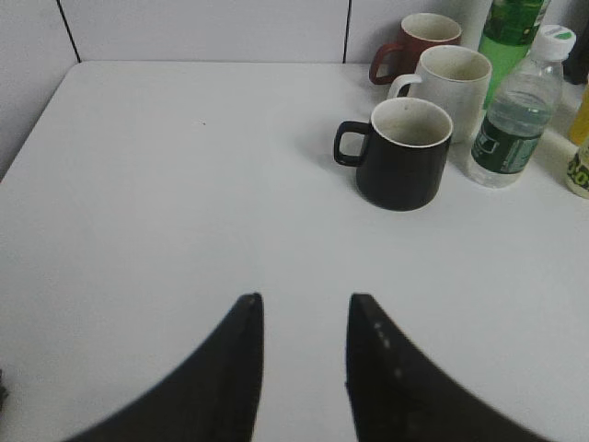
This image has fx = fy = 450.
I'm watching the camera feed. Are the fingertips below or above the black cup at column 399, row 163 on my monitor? below
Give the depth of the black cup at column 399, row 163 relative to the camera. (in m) 0.44 metres
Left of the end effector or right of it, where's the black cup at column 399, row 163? right
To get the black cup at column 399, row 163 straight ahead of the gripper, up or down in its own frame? down
